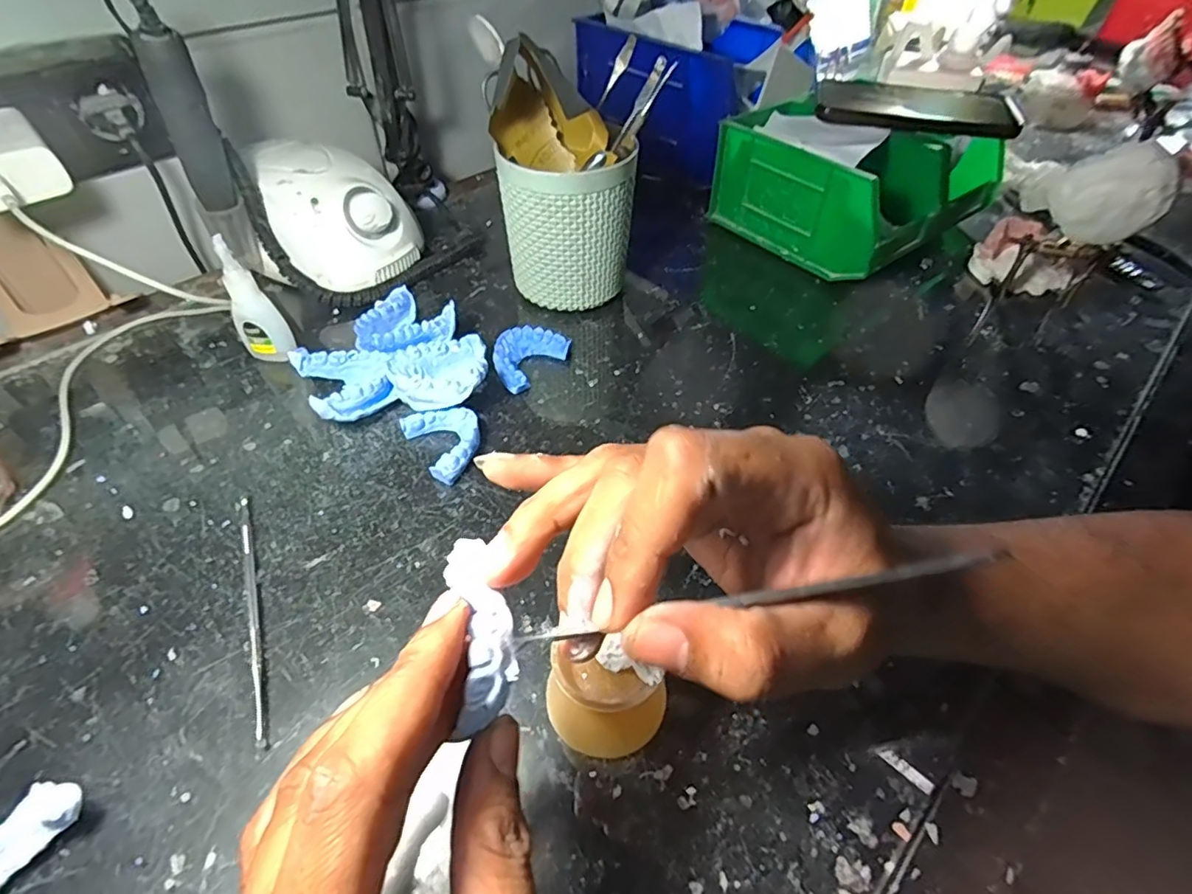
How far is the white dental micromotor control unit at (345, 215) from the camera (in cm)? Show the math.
Opposite edges: (294, 140), (368, 289)
Physical size parallel to the image plane ≈ 13.5 cm
Size in pixels = √((368 - 294)² + (289 - 140)²) = 166 px
Focal length ≈ 580 px
Distance from the camera = focal length × physical size / size in pixels = 580 × 13.5 / 166 = 47.2 cm
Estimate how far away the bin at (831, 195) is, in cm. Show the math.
Opposite edges: (717, 139), (991, 203)
Physical size parallel to the image plane ≈ 25.4 cm
Size in pixels = √((991 - 717)² + (203 - 139)²) = 281 px
Distance from the camera = focal length × physical size / size in pixels = 580 × 25.4 / 281 = 52.4 cm
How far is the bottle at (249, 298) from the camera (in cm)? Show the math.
Opposite edges: (211, 238), (291, 352)
Physical size parallel to the image plane ≈ 9.1 cm
Size in pixels = √((291 - 211)² + (352 - 238)²) = 139 px
Distance from the camera = focal length × physical size / size in pixels = 580 × 9.1 / 139 = 38.0 cm
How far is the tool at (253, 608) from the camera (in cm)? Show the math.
Opposite edges: (245, 497), (263, 748)
Physical size parallel to the image plane ≈ 12.3 cm
Size in pixels = √((263 - 245)² + (748 - 497)²) = 252 px
Distance from the camera = focal length × physical size / size in pixels = 580 × 12.3 / 252 = 28.3 cm
